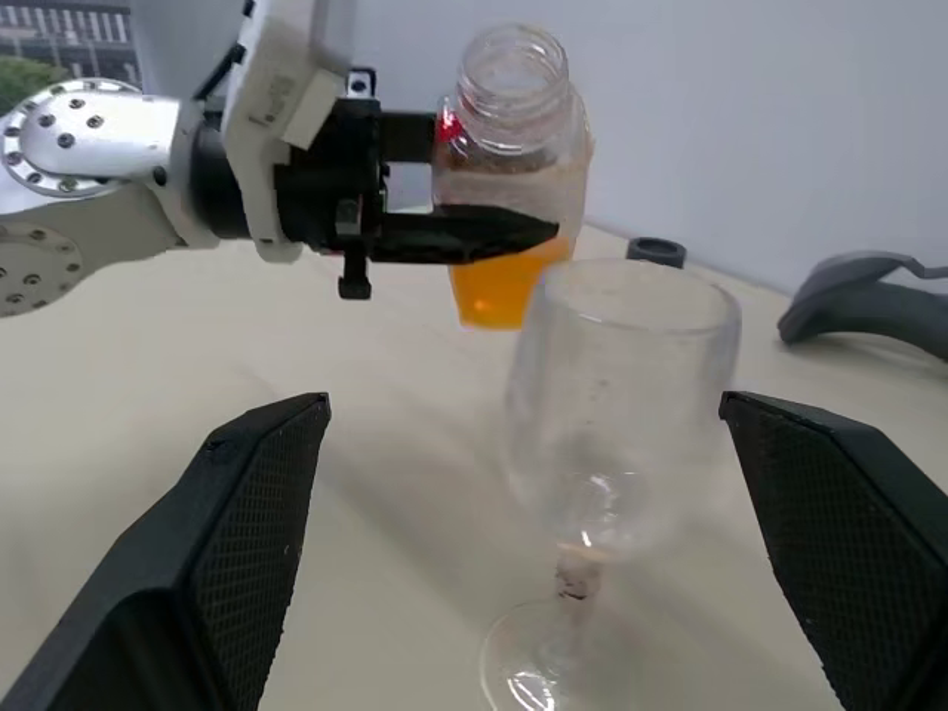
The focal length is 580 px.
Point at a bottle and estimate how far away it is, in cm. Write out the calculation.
Pixel: (511, 141)
Opposite edges: (433, 166), (586, 187)
Span in pixels = sqrt((586 - 433)**2 + (187 - 166)**2) = 154 px
Physical span ~ 5.9 cm
Distance from the camera = focal length * physical span / span in pixels = 580 * 5.9 / 154 = 22.2 cm
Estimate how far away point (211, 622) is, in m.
0.061
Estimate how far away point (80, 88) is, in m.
0.225
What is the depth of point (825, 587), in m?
0.074
